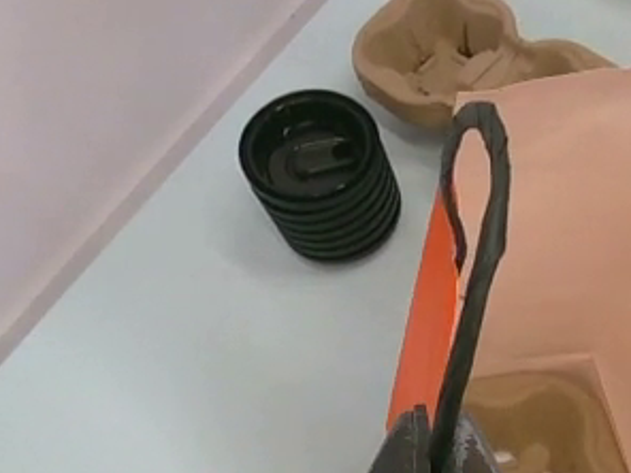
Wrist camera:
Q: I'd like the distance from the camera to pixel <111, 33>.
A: 64.7 cm
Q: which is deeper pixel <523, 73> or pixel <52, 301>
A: Pixel <52, 301>
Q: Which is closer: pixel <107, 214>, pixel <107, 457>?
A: Pixel <107, 457>
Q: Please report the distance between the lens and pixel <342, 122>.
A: 56.4 cm
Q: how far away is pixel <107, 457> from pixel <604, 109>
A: 44.1 cm
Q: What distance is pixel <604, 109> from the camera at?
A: 27.7 cm
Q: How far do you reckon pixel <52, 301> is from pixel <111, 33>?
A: 20.9 cm
